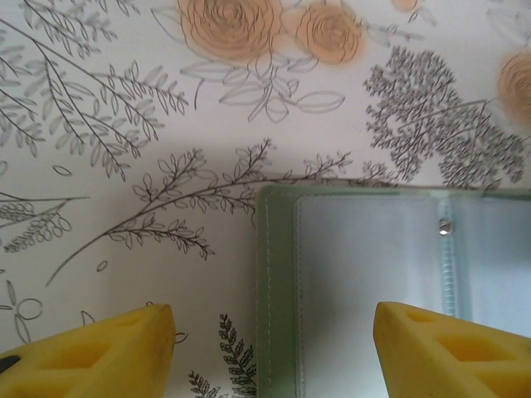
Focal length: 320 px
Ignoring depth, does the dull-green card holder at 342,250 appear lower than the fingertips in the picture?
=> No.
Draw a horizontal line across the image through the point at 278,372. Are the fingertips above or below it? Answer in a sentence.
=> In the image, the fingertips are above the point at 278,372.
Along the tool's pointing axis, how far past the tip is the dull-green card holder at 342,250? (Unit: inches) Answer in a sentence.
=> The forward offset of the dull-green card holder at 342,250 from the gripper's fingertips along the tool axis is 1.0 in.
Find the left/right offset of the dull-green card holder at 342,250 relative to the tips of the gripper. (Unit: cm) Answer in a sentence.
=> Centering the tool tip on the dull-green card holder at 342,250 calls for a sideways translation of 2.4 cm to the right.
